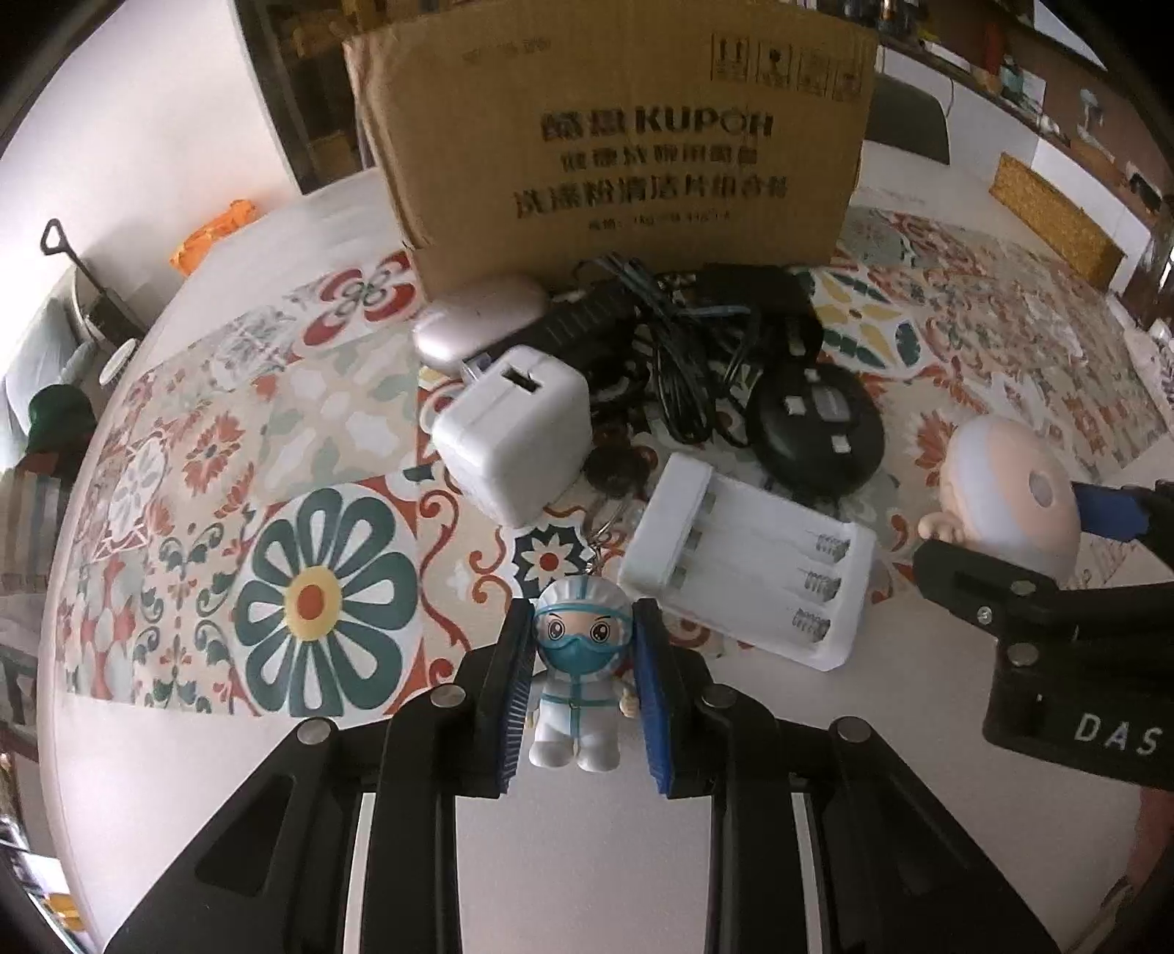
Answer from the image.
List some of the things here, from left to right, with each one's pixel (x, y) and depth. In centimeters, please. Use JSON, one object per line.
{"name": "pink computer mouse", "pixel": [458, 326], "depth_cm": 16.9}
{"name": "white power adapter", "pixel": [517, 437], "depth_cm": 11.9}
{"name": "coiled black cable", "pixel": [696, 357], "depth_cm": 16.5}
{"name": "white battery charger", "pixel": [737, 559], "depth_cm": 13.2}

